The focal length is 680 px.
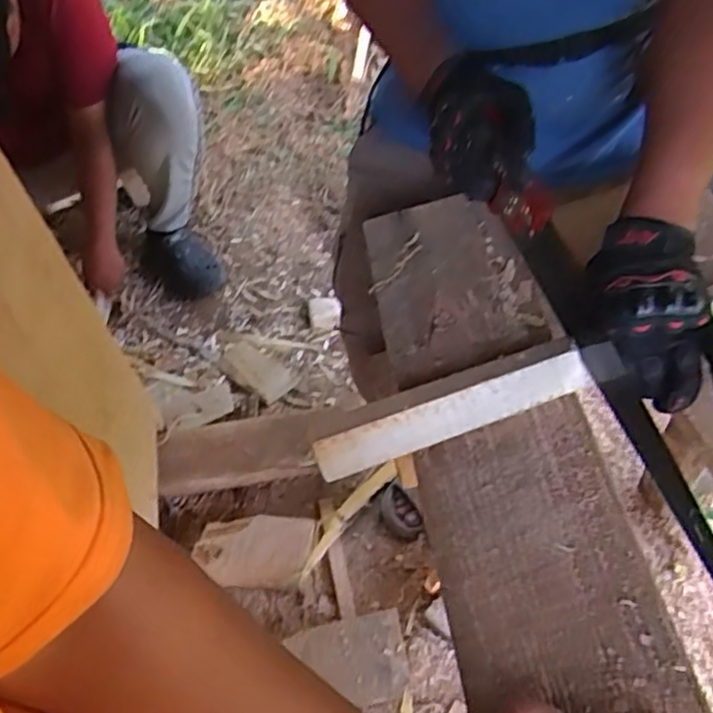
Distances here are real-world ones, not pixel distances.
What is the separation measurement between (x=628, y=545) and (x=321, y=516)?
88.8 cm

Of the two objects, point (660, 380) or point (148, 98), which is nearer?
point (660, 380)

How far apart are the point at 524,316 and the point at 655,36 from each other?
368 millimetres

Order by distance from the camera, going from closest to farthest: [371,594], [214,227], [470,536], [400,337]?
1. [470,536]
2. [400,337]
3. [371,594]
4. [214,227]

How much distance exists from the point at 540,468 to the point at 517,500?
37 millimetres

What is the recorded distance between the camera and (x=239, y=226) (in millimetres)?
1851

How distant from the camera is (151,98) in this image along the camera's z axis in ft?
4.62

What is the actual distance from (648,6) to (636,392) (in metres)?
0.46

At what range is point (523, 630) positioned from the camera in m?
0.50

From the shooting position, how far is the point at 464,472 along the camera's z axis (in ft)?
1.91

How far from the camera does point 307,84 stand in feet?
6.88

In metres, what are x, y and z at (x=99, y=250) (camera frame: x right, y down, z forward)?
(-0.603, -0.248, 1.592)

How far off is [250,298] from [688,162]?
1235 mm

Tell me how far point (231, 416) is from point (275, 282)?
1.449 ft

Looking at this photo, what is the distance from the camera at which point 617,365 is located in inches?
23.21

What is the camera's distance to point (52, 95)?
1432 mm

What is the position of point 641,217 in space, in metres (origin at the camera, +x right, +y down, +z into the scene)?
(0.255, -0.124, 0.608)

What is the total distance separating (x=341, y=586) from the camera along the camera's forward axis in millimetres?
1234

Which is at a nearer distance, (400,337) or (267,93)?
(400,337)

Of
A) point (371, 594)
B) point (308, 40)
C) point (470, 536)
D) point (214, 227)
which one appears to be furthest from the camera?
point (308, 40)

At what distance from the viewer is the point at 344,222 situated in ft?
3.03

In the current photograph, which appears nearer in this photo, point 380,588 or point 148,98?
point 380,588

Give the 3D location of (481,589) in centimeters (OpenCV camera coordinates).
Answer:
(9.5, 17.7, 51.7)
